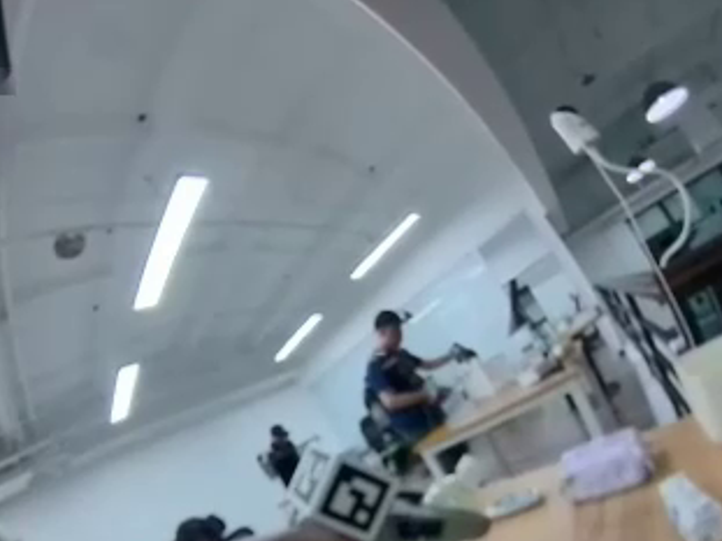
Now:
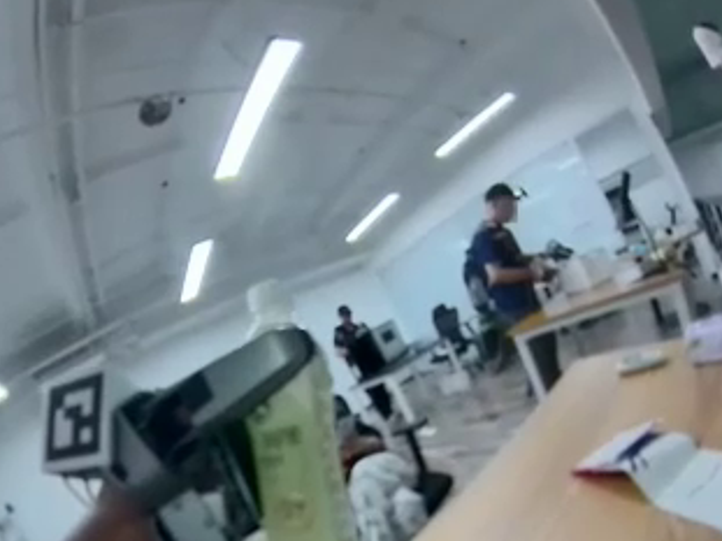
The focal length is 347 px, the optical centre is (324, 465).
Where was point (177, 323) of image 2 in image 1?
[109, 442]
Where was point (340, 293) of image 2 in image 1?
[273, 410]
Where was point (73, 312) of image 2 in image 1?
[2, 429]
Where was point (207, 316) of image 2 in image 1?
[140, 435]
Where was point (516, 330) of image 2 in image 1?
[423, 446]
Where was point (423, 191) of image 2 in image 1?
[345, 310]
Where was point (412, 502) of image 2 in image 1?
out of view
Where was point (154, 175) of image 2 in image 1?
[85, 299]
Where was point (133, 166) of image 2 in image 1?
[64, 290]
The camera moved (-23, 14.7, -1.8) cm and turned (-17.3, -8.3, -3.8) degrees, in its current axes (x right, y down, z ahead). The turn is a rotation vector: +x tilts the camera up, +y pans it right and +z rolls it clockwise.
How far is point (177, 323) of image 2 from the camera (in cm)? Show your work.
Same point in image 1: (109, 442)
Lens distortion: too large to triangulate
Depth ≈ 461.0 cm
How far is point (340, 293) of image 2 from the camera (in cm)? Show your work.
Same point in image 1: (273, 410)
Lens distortion: too large to triangulate
Depth ≈ 568.0 cm
